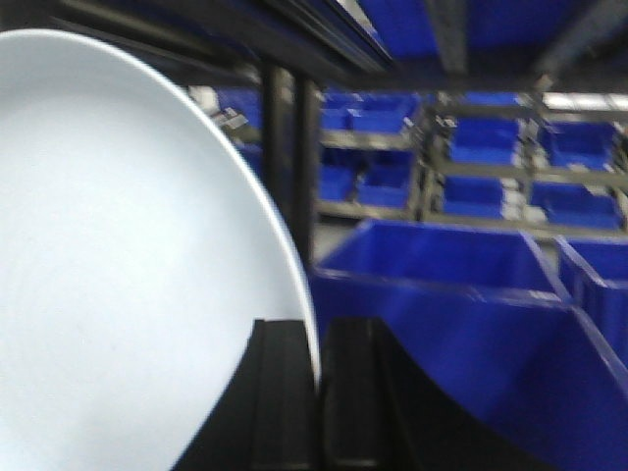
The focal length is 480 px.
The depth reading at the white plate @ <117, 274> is 15.1 cm.
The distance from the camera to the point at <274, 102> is 84.6 cm.
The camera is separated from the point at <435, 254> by 118.4 cm.
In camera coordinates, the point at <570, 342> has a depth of 57.2 cm.
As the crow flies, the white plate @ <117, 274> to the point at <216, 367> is 4.3 cm.
